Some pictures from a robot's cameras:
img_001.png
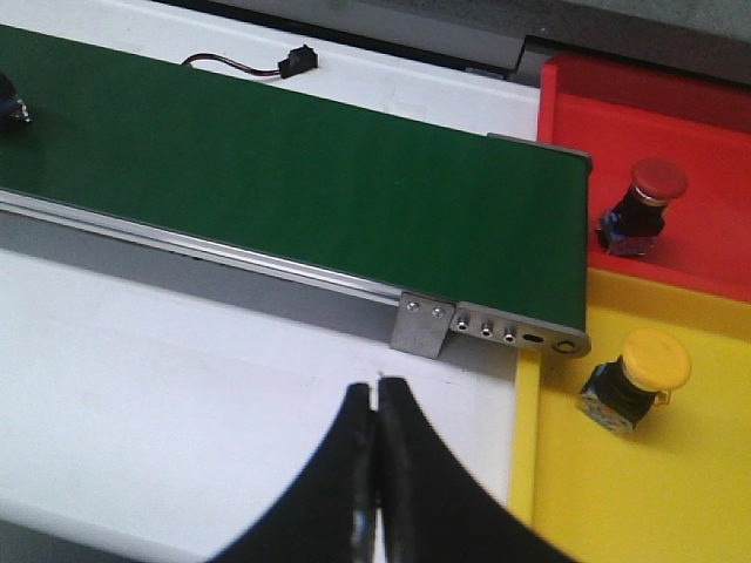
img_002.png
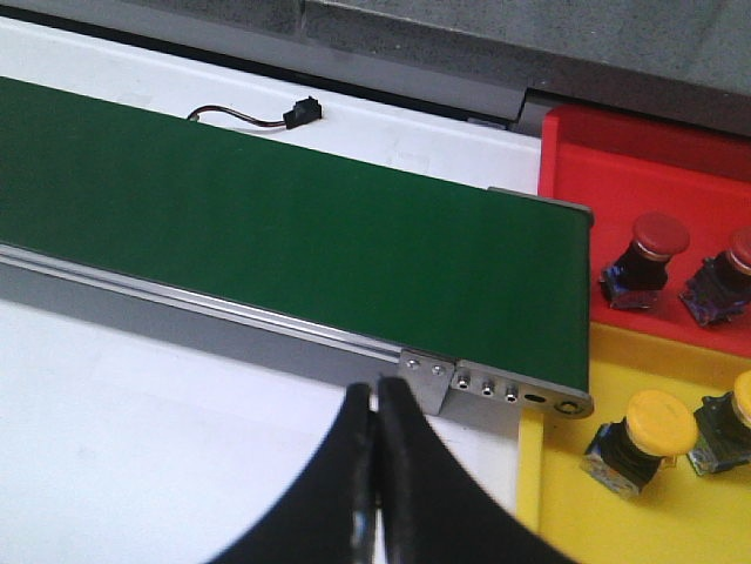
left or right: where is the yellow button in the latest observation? right
